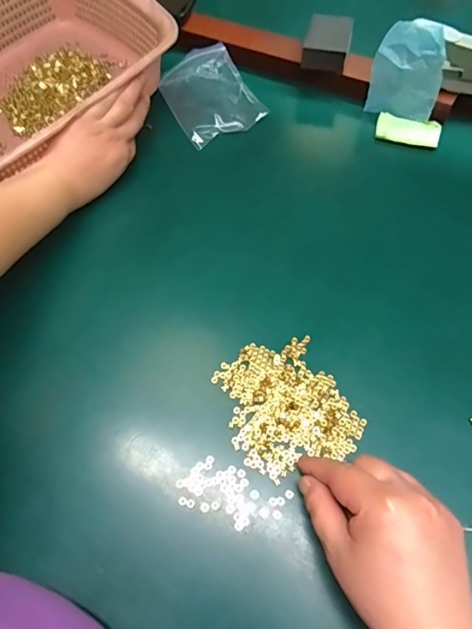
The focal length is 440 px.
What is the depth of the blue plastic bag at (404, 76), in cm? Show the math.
Edges: (419, 18), (400, 117)
True size: about 10.9 cm
Apparent size = sqrt((419 - 400)^2 + (117 - 18)^2) = 101 px
Distance from the camera = focal length * true size / apparent size = 440 * 10.9 / 101 = 47.5 cm
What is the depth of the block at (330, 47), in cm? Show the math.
Edges: (331, 15), (321, 71)
True size: about 6.8 cm
Apparent size = sqrt((331 - 321)^2 + (71 - 15)^2) = 57 px
Distance from the camera = focal length * true size / apparent size = 440 * 6.8 / 57 = 52.5 cm
